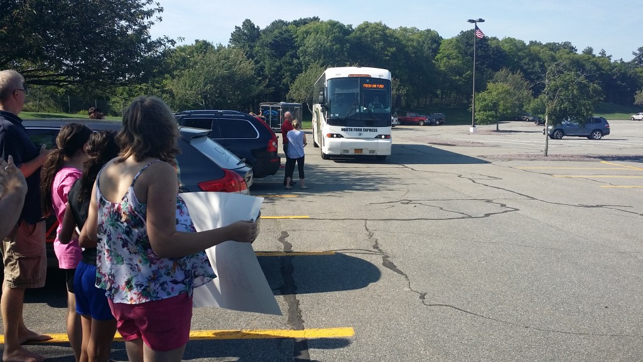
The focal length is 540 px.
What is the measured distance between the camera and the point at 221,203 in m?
2.74

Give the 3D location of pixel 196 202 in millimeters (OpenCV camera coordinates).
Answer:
(-648, 109, 2820)

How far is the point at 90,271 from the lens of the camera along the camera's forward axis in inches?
117

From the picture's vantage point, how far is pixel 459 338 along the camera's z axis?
174 inches

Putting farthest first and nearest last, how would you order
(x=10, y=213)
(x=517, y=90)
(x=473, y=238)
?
(x=517, y=90)
(x=473, y=238)
(x=10, y=213)

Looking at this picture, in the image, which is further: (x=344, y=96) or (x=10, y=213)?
(x=344, y=96)

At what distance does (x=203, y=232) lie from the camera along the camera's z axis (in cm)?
256

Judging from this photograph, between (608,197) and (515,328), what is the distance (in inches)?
363

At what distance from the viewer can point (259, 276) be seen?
289 cm

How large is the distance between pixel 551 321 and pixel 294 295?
2384 millimetres

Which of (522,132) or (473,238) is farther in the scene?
(522,132)

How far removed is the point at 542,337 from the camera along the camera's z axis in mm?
4445

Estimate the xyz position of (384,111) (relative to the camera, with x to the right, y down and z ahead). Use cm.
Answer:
(227, -250, 1952)

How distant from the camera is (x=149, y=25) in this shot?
1650 centimetres

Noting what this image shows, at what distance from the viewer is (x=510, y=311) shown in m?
5.03

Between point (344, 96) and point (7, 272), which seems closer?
point (7, 272)

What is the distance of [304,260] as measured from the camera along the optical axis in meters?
6.68

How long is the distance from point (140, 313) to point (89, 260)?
2.31ft

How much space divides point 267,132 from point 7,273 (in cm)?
857

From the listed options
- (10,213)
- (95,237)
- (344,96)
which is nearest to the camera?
(10,213)

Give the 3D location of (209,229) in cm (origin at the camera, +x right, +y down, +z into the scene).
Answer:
(-56, 25, 273)

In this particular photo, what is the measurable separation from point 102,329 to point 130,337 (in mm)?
420

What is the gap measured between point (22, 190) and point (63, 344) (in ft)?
7.96
